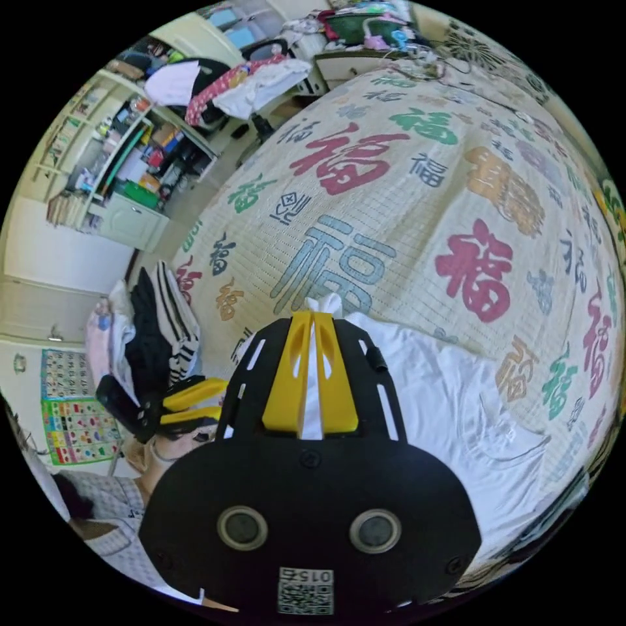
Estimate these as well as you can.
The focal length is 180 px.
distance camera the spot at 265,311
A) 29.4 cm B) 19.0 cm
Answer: A)
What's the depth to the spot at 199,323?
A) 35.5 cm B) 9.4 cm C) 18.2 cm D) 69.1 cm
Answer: A)
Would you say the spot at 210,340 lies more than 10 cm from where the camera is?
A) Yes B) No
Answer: A)
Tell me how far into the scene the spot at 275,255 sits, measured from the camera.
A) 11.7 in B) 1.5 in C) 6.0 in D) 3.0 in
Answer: A)
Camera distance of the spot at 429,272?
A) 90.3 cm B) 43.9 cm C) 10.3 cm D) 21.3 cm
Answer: D)
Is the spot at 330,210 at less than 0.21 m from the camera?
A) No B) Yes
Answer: A)
